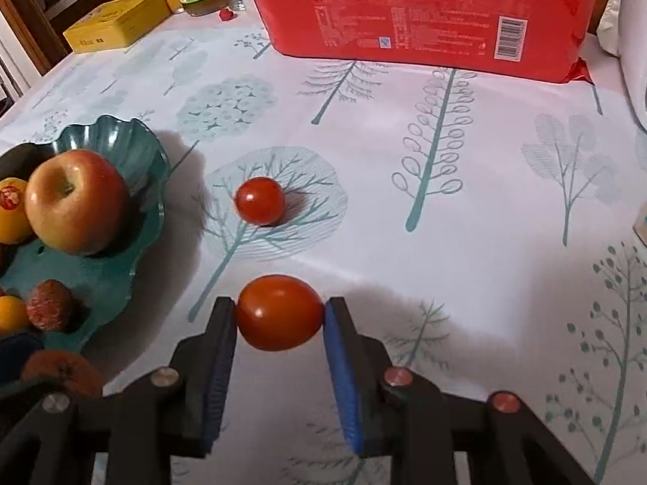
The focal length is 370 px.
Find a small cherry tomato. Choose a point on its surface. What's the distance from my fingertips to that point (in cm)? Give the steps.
Where the fingertips would meet: pixel (282, 312), depth ≈ 12.9 cm
Small cherry tomato: pixel (259, 198), depth ≈ 19.2 cm
Forward = object depth - fingertip depth = 19.2 - 12.9 = 6.3 cm
Right of the fingertips ≈ -1.1 cm
Down from the fingertips ≈ -4.4 cm
Straight-line distance = sqrt(forward^2 + right^2 + down^2) = sqrt(6.3^2 + (-1.1)^2 + (-4.4)^2) = 7.8 cm
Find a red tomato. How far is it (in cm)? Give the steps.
Position in the image: (279, 312)
Edges: (280, 275), (280, 350)
Span in pixels = 350 - 275 = 75 px
Real span ≈ 2.5 cm
Distance from the camera = focal length * real span / span in pixels = 370 * 2.5 / 75 = 12.3 cm
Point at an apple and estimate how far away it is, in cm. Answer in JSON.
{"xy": [76, 196], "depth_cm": 18.7}
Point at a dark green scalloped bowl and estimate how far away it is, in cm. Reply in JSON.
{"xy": [100, 282], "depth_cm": 20.4}
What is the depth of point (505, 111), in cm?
21.5
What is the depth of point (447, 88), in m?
0.242
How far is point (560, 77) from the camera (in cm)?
21.4
